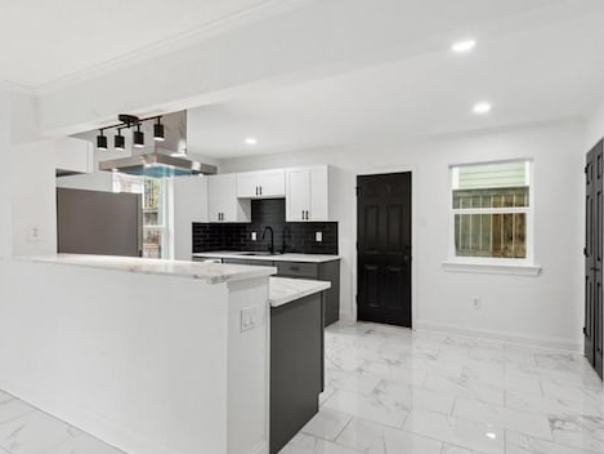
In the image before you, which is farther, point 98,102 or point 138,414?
point 98,102

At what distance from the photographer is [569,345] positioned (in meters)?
3.30

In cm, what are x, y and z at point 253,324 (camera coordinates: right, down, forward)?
(-24, 51, 185)

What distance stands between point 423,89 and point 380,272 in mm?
2517

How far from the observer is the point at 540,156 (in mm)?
3469

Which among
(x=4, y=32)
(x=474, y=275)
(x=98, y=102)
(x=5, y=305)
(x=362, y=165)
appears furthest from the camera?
(x=362, y=165)

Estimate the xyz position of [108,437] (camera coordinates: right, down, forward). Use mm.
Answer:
(-1152, 1283, 2241)

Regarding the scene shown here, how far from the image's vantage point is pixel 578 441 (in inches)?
75.3

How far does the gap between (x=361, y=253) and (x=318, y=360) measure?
8.11 feet

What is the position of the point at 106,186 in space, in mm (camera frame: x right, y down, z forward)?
(-2089, -439, 4051)

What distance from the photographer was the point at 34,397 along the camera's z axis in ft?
9.14

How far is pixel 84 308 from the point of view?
7.89ft

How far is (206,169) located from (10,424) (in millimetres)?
2120

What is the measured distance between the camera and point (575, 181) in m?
3.28

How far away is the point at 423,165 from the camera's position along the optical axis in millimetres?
4230

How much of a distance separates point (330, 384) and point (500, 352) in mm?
1941

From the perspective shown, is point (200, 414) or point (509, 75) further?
point (509, 75)

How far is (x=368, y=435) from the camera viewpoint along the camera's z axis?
2.15m

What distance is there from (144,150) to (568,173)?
156 inches

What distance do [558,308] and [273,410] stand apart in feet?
10.6

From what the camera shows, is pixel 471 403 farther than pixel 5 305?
No

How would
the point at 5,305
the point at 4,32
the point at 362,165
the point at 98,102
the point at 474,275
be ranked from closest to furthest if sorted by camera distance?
the point at 4,32 < the point at 98,102 < the point at 5,305 < the point at 474,275 < the point at 362,165

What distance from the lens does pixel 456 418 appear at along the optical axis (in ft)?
7.43
